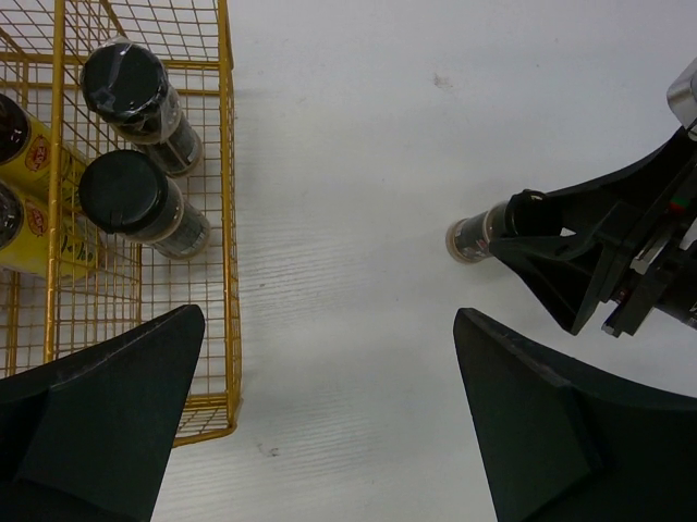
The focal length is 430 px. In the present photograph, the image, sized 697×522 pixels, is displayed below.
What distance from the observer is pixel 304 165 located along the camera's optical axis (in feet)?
1.20

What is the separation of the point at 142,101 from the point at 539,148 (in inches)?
13.80

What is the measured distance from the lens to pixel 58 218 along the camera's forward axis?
18.6 centimetres

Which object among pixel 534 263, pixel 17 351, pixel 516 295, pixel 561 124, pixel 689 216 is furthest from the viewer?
pixel 561 124

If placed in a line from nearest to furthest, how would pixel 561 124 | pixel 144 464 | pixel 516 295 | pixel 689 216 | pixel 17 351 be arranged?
pixel 144 464 → pixel 689 216 → pixel 17 351 → pixel 516 295 → pixel 561 124

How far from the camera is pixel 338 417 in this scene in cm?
33.9

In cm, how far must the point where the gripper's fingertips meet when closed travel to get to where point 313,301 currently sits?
20.1

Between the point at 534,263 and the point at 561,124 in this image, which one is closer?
the point at 534,263

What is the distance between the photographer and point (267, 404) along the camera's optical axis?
0.33 meters

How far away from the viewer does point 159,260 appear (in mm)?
333

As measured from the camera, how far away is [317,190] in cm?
36.3

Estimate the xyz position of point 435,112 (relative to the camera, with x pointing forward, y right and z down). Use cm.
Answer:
(39.2, 8.4, -14.4)

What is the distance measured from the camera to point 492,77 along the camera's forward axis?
40.8 centimetres

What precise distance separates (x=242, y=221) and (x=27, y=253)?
16.1 cm

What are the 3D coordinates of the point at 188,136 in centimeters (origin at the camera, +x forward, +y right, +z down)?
(26.6, -9.7, -8.3)

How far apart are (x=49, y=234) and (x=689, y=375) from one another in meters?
0.52

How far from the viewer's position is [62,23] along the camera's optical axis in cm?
18.9

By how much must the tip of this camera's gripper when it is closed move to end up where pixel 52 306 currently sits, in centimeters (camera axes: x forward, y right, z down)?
(2.8, -11.7, -0.1)

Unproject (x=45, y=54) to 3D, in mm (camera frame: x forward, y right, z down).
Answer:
(329, -234, -167)

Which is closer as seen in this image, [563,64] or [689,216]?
[689,216]

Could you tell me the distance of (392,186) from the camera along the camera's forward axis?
37.5cm

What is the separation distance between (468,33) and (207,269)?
1.095 ft

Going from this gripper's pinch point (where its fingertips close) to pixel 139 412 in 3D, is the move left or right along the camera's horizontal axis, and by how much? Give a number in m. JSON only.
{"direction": "left", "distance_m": 0.045}

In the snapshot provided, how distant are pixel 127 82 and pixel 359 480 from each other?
313 millimetres

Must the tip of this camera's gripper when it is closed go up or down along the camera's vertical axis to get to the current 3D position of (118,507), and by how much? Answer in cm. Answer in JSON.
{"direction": "down", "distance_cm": 3.7}

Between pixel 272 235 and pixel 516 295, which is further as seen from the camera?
pixel 516 295

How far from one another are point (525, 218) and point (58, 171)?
0.857ft
